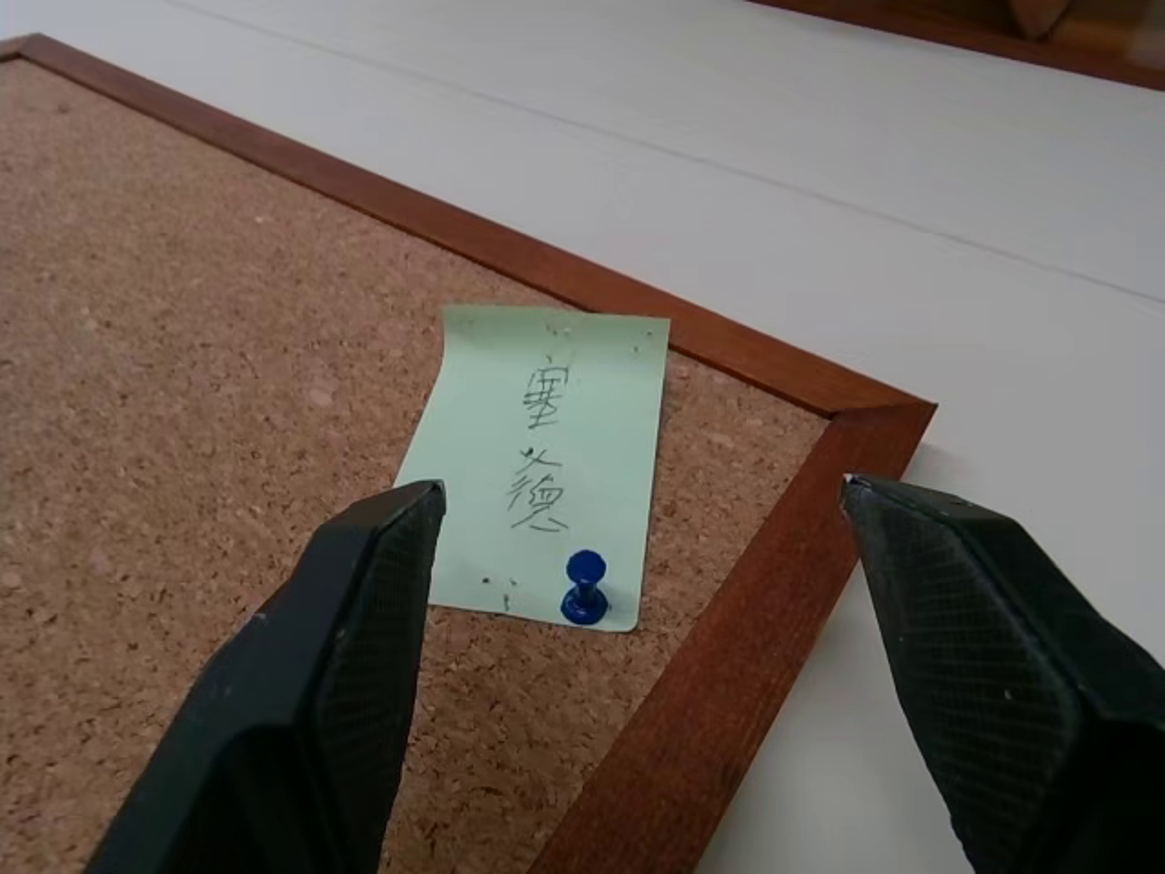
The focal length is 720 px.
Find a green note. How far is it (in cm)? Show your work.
Position in the image: (539, 423)
Edges: (408, 450), (652, 477)
Apparent size = √((652 - 408)² + (477 - 450)²) = 245 px
Actual size ≈ 5.1 cm
Distance from the camera = focal length · actual size / apparent size = 720 · 5.1 / 245 = 15.0 cm
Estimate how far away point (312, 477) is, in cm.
14.4
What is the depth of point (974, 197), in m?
0.260
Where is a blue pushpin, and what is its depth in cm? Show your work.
Position in the image: (585, 605)
Edges: (584, 550), (584, 623)
Apparent size = 623 - 550 = 73 px
Actual size ≈ 1.3 cm
Distance from the camera = focal length · actual size / apparent size = 720 · 1.3 / 73 = 12.8 cm
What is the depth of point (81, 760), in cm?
10.4
